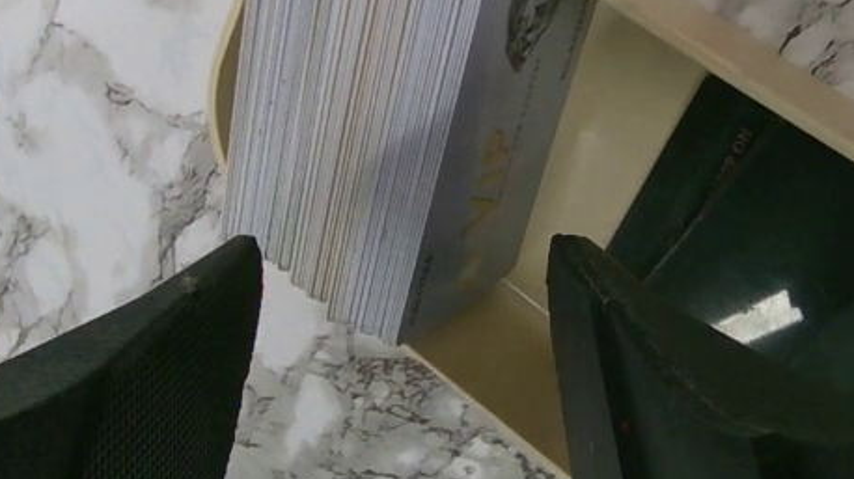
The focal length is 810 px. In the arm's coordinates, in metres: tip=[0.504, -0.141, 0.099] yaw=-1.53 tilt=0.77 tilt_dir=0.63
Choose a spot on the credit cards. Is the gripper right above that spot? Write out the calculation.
Credit cards: at (392, 125)
Going straight down, the gripper lands at: (481, 203)
Offset right in the image ≈ -0.012 m
Offset up in the image ≈ 0.021 m
Image right, in the arm's axes = (cos(yaw), sin(yaw)) = (cos(-1.53), sin(-1.53)) = (0.041, -0.999)
Image up, in the arm's axes = (-sin(yaw), cos(yaw)) = (0.999, 0.041)
Move = offset right · image right + offset up · image up = -0.012 · (0.041, -0.999) + 0.021 · (0.999, 0.041) = (0.020, 0.013) m
Goal = tip + move = (0.504, -0.141) + (0.020, 0.013) = (0.524, -0.128) m
Distance to move = √(0.020² + 0.013²) = 0.024 m
Lined up (within 0.02 m)? 0.024 ≥ 0.02, so no
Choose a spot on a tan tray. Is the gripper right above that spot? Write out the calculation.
Tan tray: at (765, 69)
Going straight down, the gripper lands at: (481, 203)
Offset right in the image ≈ 0.054 m
Offset up in the image ≈ 0.033 m
Image right, in the arm's axes = (cos(yaw), sin(yaw)) = (cos(-1.53), sin(-1.53)) = (0.041, -0.999)
Image up, in the arm's axes = (-sin(yaw), cos(yaw)) = (0.999, 0.041)
Move = offset right · image right + offset up · image up = 0.054 · (0.041, -0.999) + 0.033 · (0.999, 0.041) = (0.035, -0.053) m
Goal = tip + move = (0.504, -0.141) + (0.035, -0.053) = (0.539, -0.194) m
Distance to move = √(0.035² + (-0.053)²) = 0.064 m
Lined up (within 0.02 m)? 0.064 ≥ 0.02, so no
